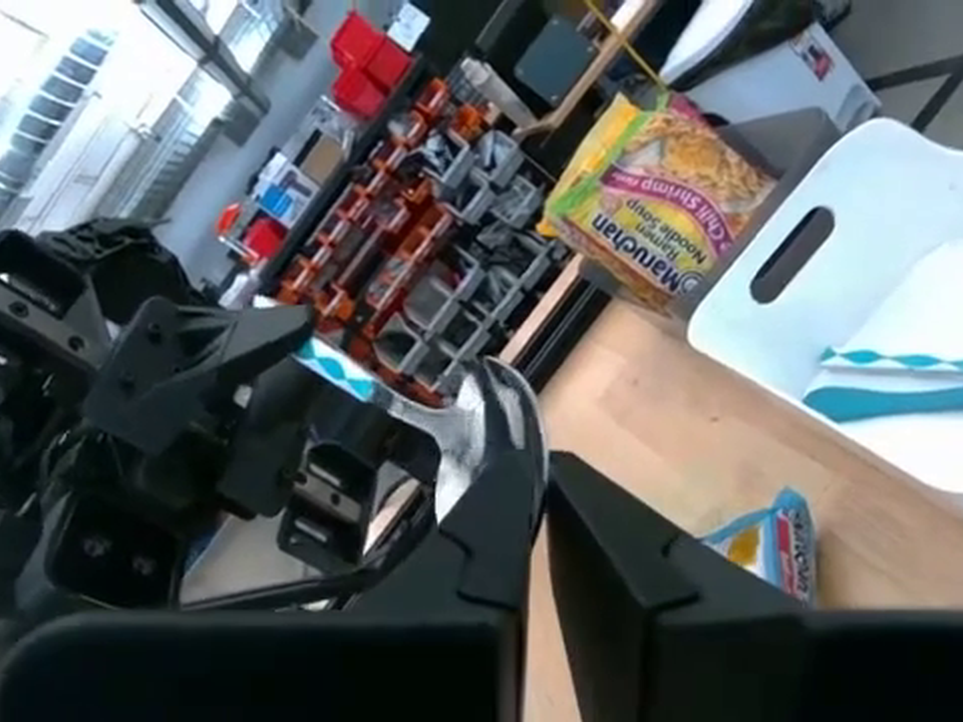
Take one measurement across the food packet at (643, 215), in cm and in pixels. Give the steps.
Real size ≈ 11.9 cm
Edge pixels: (608, 267), (707, 126)
Apparent size = √((707 − 608)² + (267 − 126)²) = 172 px
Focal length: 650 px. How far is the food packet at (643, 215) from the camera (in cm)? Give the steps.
Depth = focal length × real size ÷ apparent size = 650 × 11.9 ÷ 172 = 45.0 cm
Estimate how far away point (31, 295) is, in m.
0.23
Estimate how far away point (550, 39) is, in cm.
205.4
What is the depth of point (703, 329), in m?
0.33
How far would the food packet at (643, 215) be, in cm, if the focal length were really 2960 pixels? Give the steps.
Depth = focal length × real size ÷ apparent size = 2960 × 11.9 ÷ 172 = 204.8 cm
